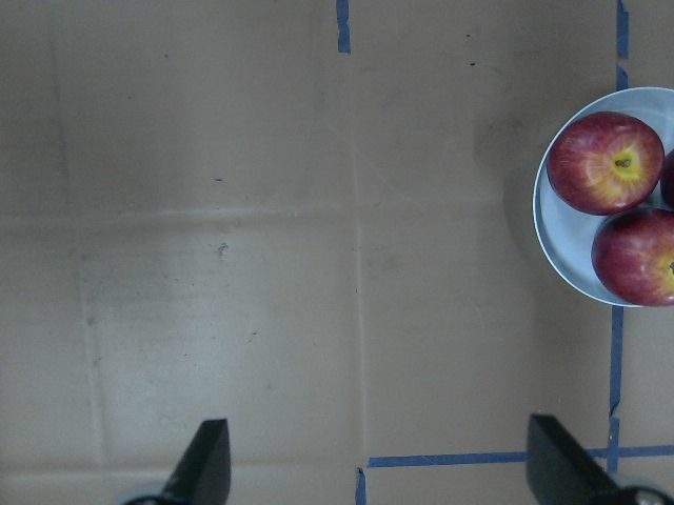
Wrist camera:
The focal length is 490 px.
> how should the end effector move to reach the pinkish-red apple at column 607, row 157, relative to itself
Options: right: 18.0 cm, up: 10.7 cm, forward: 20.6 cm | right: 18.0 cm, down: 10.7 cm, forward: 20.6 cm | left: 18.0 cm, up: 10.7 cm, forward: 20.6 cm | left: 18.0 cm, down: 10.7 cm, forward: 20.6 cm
right: 18.0 cm, up: 10.7 cm, forward: 20.6 cm
